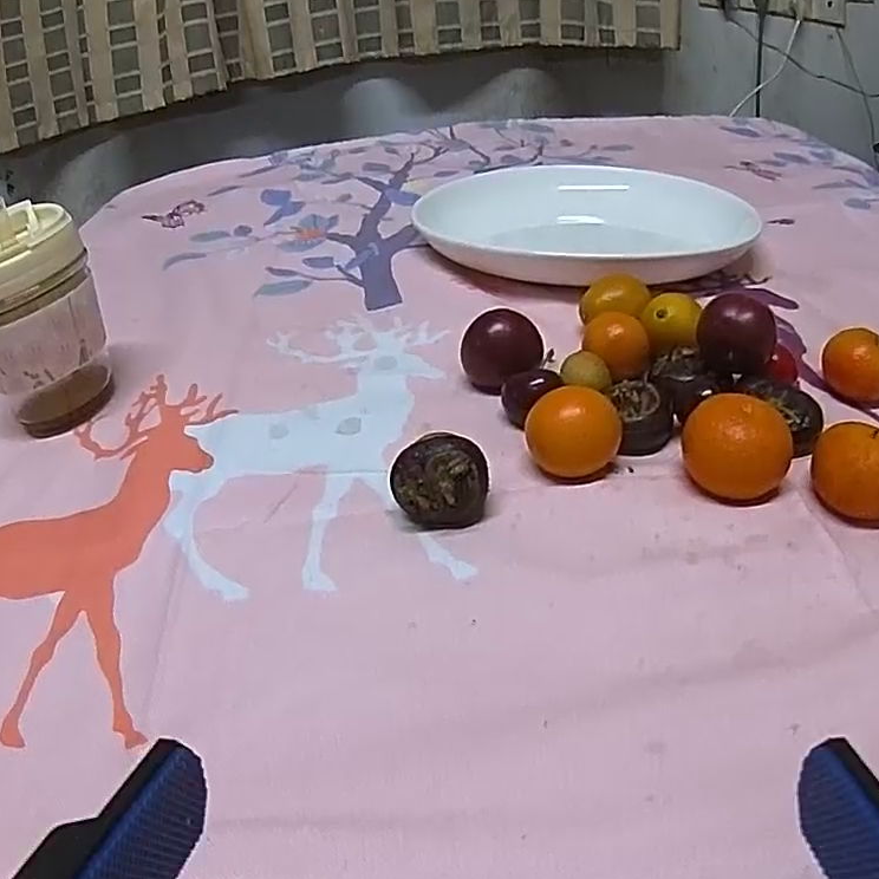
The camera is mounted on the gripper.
The distance from the camera to the yellow fruit at (617, 293) is 37.6 cm.
A grasp on the dark wrinkled fruit at (440, 475) requires a jaw opening of about 3.7 cm.
Looking at the jar at (20, 272) and the white plate at (565, 223), the one further back is the white plate.
In this image, the depth of the dark wrinkled fruit at (440, 475) is roughly 26.8 cm.
Going straight from the white plate at (565, 223) to the dark wrinkled fruit at (440, 475) covers 36.5 cm.
